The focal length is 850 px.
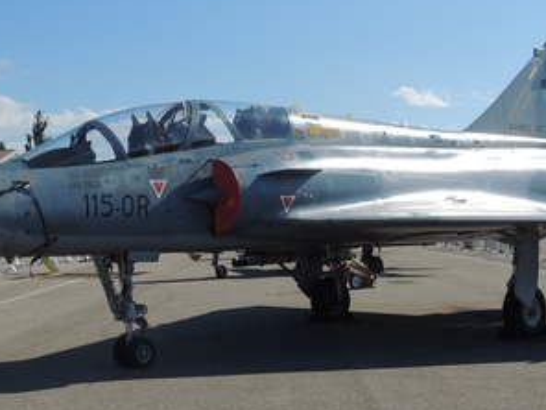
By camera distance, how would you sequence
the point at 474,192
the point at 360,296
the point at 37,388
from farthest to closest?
the point at 360,296 → the point at 474,192 → the point at 37,388

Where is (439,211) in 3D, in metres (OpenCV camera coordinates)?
(2.04, 0.07, 10.89)

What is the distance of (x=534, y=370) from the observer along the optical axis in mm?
9011

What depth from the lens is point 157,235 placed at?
29.7ft

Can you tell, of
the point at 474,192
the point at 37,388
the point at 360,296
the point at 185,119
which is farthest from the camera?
the point at 360,296

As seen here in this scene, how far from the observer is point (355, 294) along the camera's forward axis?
18292 millimetres

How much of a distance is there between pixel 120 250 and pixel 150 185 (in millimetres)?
753

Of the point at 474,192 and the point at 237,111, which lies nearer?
the point at 237,111

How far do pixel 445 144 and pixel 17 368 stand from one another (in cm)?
714

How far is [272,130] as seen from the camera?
10.6 metres

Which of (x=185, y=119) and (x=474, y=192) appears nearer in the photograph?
(x=185, y=119)

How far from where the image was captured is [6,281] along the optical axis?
80.7ft

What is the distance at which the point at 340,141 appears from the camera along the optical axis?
11.4 meters

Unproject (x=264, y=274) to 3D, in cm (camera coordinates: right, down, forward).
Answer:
(-27, 204, 2537)

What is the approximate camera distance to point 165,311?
15054mm

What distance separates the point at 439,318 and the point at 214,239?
5.41m

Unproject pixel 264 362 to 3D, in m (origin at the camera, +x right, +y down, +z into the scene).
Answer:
(-0.10, 1.71, 9.39)

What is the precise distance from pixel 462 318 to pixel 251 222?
5526 millimetres

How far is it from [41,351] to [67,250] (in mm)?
2457

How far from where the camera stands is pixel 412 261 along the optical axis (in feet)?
112

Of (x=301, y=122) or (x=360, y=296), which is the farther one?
(x=360, y=296)

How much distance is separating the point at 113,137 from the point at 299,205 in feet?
7.53

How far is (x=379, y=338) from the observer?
37.3 feet
